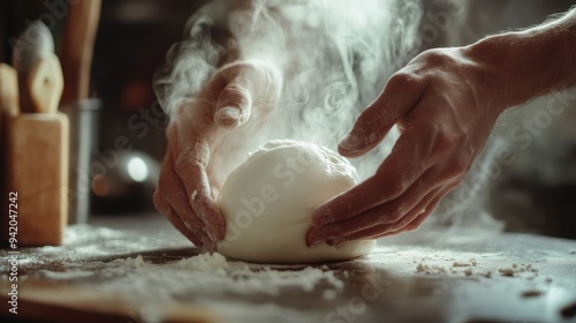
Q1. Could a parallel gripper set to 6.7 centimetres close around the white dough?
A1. Nope

